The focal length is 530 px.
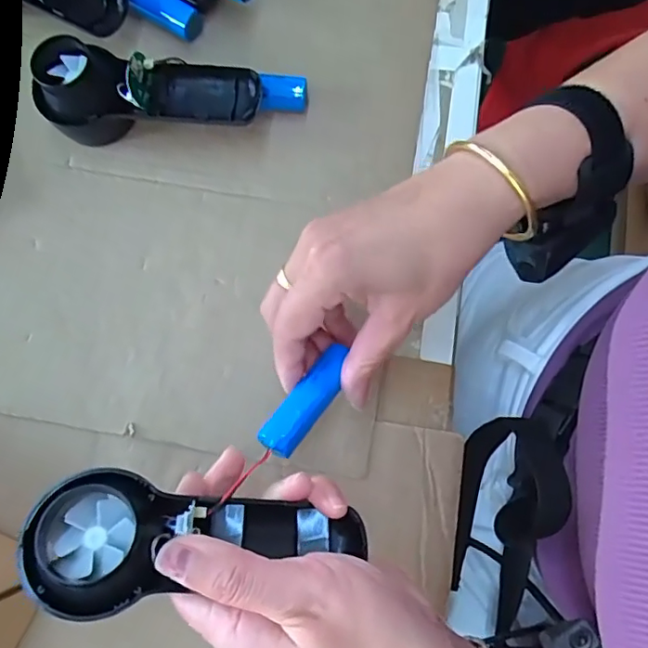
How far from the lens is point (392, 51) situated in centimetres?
40.7

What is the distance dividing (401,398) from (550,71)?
2.190 feet

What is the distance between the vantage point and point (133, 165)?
38.0 centimetres

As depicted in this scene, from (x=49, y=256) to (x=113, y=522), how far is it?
21.3cm

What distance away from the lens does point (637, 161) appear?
11.32 inches

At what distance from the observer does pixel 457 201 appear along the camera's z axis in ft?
0.834

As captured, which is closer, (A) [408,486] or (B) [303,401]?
(B) [303,401]

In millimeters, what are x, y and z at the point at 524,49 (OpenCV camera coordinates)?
(278, -381, 739)

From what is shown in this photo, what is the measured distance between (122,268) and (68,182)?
2.96 inches

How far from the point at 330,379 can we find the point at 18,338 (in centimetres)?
21.2

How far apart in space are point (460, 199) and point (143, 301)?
8.70 inches

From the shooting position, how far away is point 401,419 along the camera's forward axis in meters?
0.343

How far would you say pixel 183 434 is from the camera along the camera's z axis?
1.113 feet

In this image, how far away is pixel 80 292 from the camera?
0.362m

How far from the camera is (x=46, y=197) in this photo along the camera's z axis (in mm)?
373

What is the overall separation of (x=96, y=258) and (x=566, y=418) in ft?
1.060

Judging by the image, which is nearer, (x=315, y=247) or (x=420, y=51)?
(x=315, y=247)

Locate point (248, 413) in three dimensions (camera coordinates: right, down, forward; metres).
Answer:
(-0.048, 0.057, 0.338)

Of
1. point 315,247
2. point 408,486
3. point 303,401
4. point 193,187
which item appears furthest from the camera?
point 193,187

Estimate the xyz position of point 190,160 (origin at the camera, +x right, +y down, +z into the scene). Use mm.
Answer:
(-95, -117, 381)

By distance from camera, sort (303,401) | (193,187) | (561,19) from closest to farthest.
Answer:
(303,401) → (193,187) → (561,19)

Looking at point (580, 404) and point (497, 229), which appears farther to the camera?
point (580, 404)

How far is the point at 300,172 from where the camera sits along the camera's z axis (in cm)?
38.0
